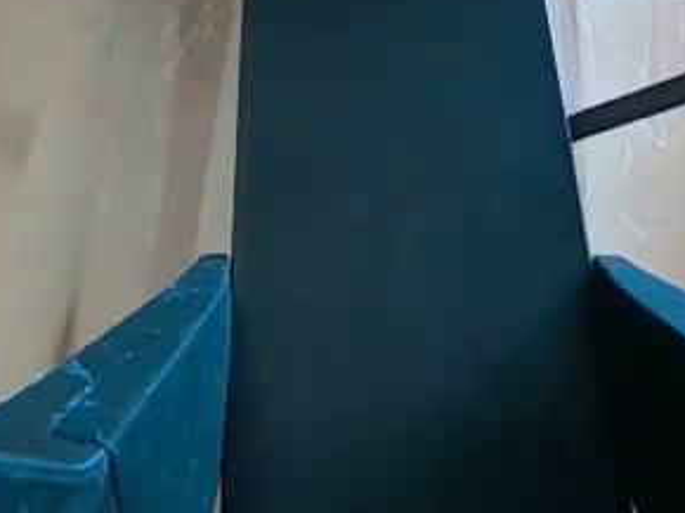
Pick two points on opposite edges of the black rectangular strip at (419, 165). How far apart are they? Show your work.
Real span ≈ 4.6 cm
Edge pixels: (239, 165), (572, 165)
Span in the image = 572 - 239 = 333 px
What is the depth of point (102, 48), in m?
0.19
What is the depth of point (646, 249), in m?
0.17
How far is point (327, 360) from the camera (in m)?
0.09
